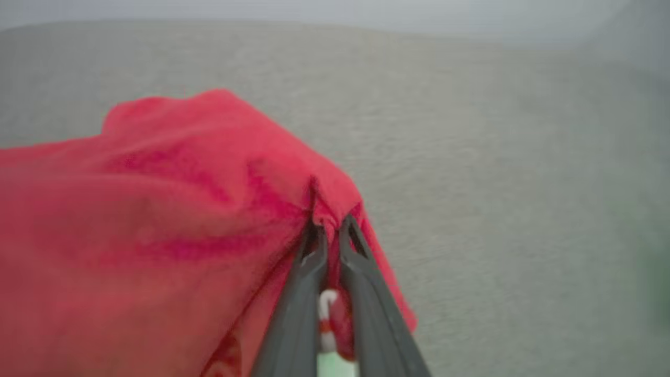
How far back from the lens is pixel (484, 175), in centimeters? 23.3 cm.
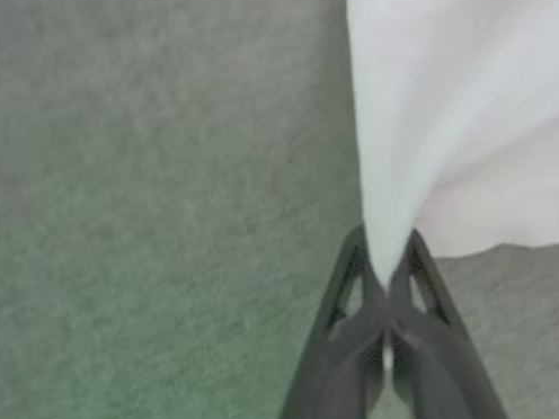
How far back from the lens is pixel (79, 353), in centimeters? 15.3 cm.
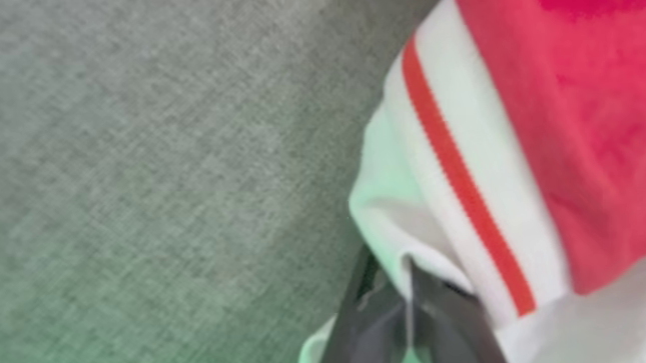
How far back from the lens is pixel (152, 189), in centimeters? 9.7 cm.
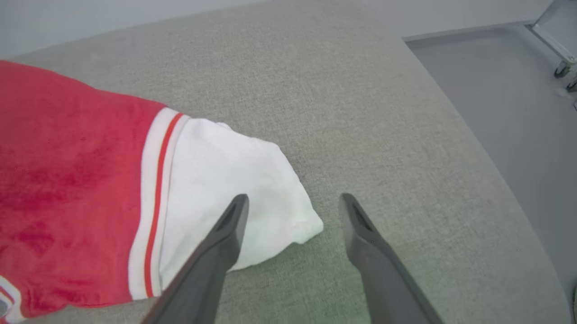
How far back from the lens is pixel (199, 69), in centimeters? 23.6 cm.
